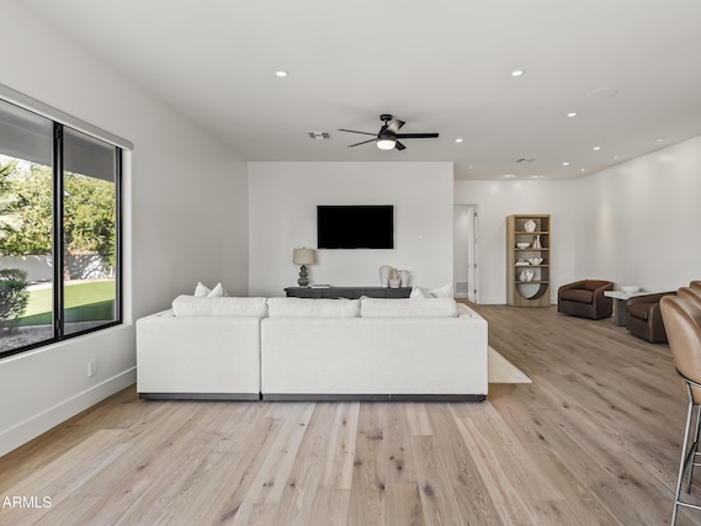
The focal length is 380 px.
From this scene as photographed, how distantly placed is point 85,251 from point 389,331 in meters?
2.44

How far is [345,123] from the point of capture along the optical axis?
446 centimetres

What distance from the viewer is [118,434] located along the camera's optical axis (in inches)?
97.7

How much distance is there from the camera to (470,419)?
2633 millimetres

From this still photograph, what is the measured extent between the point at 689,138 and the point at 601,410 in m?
4.42

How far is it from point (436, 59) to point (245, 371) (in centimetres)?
287

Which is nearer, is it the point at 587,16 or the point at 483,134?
the point at 587,16

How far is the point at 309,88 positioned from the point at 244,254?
346 cm

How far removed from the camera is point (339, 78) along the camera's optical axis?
3292 millimetres

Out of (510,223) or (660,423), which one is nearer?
(660,423)

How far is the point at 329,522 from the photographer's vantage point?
1630 mm

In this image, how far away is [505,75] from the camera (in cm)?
321

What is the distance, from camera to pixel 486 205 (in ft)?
26.3

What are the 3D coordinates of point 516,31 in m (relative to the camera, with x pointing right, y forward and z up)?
(1.14, 2.56, 1.59)

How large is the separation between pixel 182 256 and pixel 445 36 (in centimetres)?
336

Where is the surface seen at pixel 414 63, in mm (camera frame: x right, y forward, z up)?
(517, 3030, 1606)

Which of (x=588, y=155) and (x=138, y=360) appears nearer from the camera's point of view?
(x=138, y=360)

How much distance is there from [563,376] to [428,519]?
253 cm

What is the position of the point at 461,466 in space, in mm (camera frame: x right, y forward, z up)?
(605, 2046, -1107)

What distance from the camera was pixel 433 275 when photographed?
6385 millimetres

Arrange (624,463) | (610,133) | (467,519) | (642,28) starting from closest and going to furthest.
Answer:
(467,519)
(624,463)
(642,28)
(610,133)

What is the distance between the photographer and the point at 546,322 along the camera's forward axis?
6.20 meters

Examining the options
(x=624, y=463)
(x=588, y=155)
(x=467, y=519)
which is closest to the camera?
(x=467, y=519)
